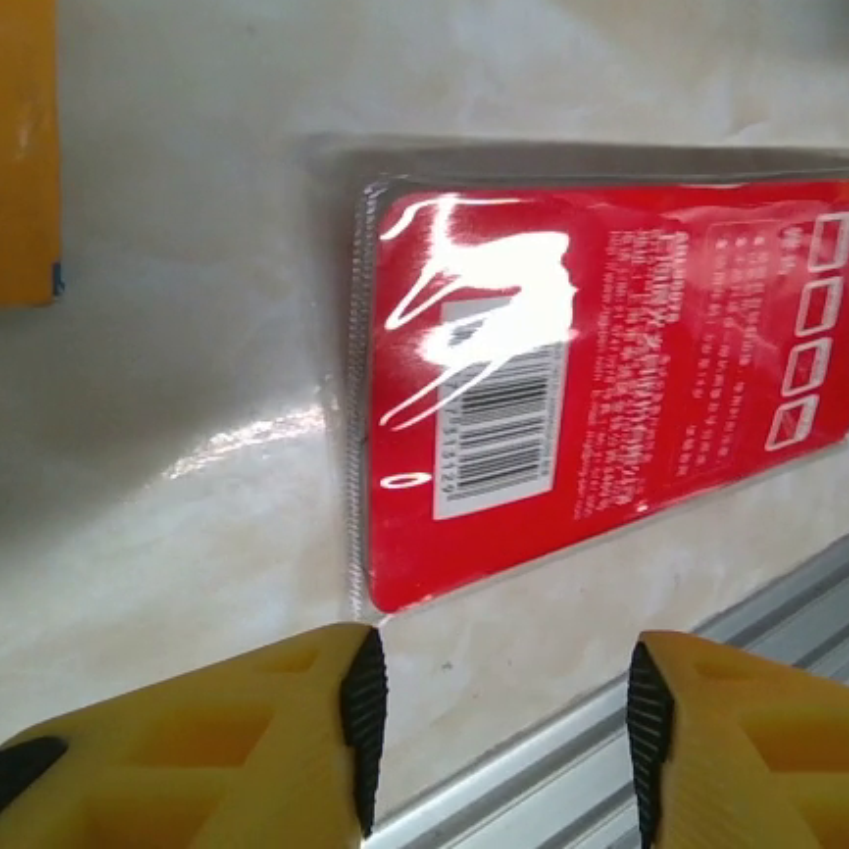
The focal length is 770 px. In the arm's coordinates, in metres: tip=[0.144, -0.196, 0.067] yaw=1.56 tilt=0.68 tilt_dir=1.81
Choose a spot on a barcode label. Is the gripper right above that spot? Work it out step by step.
Barcode label: at (499, 432)
Going straight down, the gripper lands at: (311, 506)
Error right in the picture ~ 0.033 m
Error up in the picture ~ 0.009 m
Picture right, in the arm's axes = (cos(yaw), sin(yaw)) = (cos(1.56), sin(1.56)) = (0.011, 1.000)
Picture up, in the arm's axes = (-sin(yaw), cos(yaw)) = (-1.000, 0.011)
Move = error right * picture right + error up * picture up = 0.033 * (0.011, 1.000) + 0.009 * (-1.000, 0.011) = (-0.009, 0.033) m
Goal = tip + move = (0.144, -0.196) + (-0.009, 0.033) = (0.135, -0.163) m
Length of the move = sqrt((-0.009)**2 + 0.033**2) = 0.034 m
Lined up (within 0.02 m)? 0.034 >= 0.02, so no
